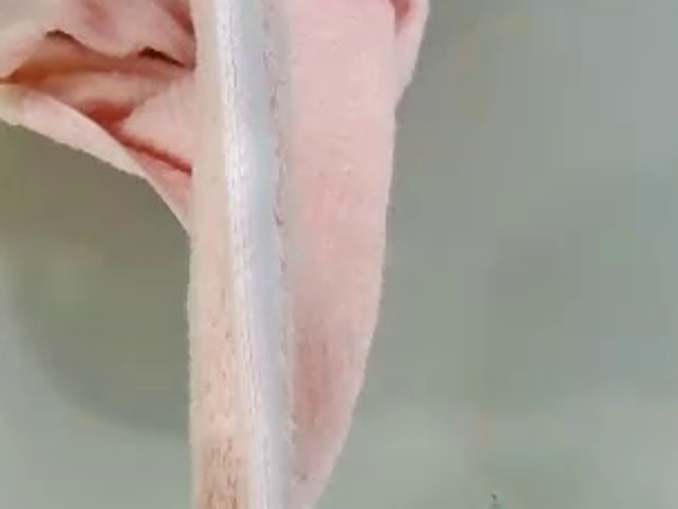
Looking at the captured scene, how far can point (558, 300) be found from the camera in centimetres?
49.0

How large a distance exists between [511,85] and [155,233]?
244 millimetres

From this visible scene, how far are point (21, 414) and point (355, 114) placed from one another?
1.154 ft

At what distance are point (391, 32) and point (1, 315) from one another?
1.130 ft

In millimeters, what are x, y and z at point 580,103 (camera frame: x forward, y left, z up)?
(477, -149, 93)

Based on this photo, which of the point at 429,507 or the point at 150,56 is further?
the point at 429,507

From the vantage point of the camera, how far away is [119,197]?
0.515 meters

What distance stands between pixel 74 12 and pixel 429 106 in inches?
8.51

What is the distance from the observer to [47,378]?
0.535m

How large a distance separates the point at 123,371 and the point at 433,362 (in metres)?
0.206

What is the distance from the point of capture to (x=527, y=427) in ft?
1.644

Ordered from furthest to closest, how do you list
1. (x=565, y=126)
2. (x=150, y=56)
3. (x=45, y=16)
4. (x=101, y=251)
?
(x=101, y=251) → (x=565, y=126) → (x=150, y=56) → (x=45, y=16)

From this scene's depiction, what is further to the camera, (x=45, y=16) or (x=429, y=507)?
(x=429, y=507)

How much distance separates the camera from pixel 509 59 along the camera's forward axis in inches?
18.87

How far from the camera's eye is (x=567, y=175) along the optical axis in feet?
1.582

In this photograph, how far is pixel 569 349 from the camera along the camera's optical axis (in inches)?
19.41

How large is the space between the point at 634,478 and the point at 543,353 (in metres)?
0.107

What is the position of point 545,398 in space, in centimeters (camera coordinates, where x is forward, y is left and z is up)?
(49.8, -13.2, -8.9)

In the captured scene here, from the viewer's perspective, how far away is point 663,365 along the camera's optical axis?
487 mm

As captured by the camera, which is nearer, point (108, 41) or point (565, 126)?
point (108, 41)

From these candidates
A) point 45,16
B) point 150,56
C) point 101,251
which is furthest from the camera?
point 101,251

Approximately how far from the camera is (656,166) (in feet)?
1.558

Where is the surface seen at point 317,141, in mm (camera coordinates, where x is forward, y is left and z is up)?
(328, 8, 46)
